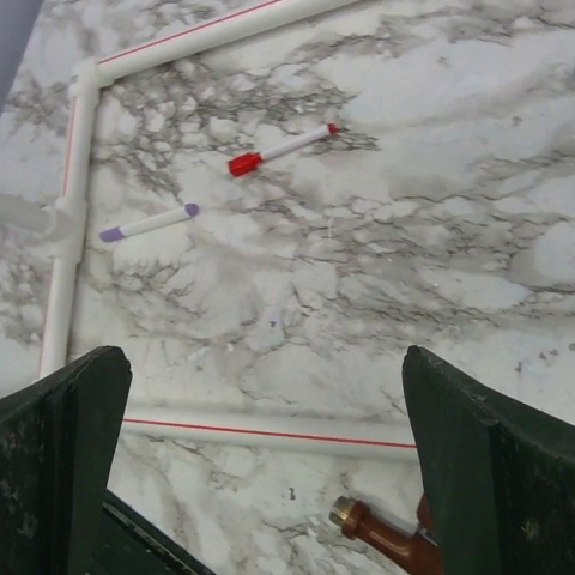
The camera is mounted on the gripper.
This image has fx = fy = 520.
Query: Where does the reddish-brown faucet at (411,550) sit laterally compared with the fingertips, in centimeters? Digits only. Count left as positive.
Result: -9.0
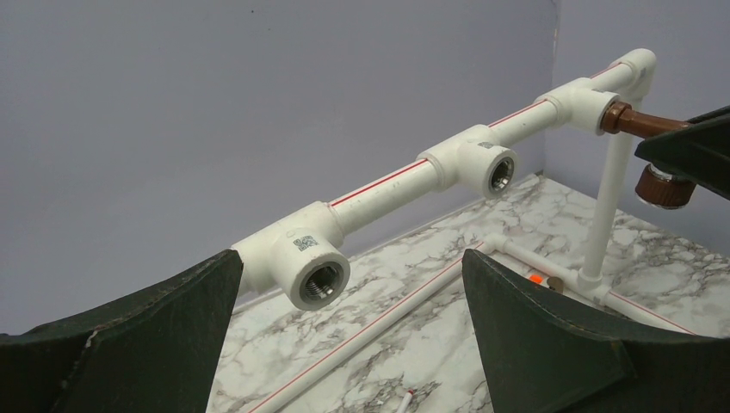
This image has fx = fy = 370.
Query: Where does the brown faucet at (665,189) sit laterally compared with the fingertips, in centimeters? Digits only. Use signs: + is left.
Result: -25.0
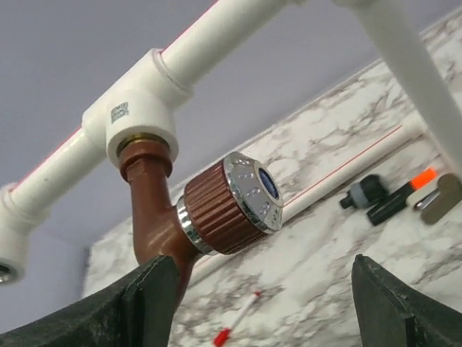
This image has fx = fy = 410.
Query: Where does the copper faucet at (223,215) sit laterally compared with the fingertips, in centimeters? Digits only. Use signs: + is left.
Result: +1.5
